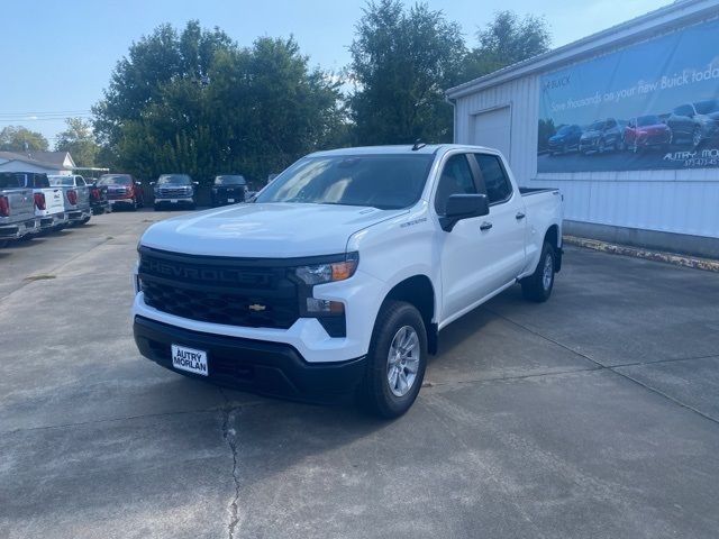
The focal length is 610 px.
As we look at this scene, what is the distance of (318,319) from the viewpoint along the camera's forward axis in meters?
3.74

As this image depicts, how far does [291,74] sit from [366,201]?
109ft

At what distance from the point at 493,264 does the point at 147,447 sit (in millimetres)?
3582

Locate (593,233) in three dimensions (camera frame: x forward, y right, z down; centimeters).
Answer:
(1370, 527, -82)

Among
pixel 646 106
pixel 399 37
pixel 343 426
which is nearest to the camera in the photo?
pixel 343 426

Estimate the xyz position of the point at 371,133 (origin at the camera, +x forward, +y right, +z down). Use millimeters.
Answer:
(29656, 575, -6649)

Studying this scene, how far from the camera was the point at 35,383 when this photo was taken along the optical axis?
5250 mm

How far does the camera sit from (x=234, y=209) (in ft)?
17.0

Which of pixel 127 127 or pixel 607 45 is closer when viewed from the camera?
pixel 607 45

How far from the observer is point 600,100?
43.0 feet

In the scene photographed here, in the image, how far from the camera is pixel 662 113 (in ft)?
37.7

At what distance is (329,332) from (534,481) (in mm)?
1490

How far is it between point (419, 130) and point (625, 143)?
1772 centimetres

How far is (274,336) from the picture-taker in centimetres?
372

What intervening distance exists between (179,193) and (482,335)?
26022 millimetres

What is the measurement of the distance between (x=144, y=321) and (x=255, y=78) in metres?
34.3

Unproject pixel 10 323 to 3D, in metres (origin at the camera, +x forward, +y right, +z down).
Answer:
(7.27, -4.16, 0.65)

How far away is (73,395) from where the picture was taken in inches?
196

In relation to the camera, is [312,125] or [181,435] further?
[312,125]

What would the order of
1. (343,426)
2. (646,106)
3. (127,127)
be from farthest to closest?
(127,127) → (646,106) → (343,426)

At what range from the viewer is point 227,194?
91.8 feet

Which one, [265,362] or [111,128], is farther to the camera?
[111,128]

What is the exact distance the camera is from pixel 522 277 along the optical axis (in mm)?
7461
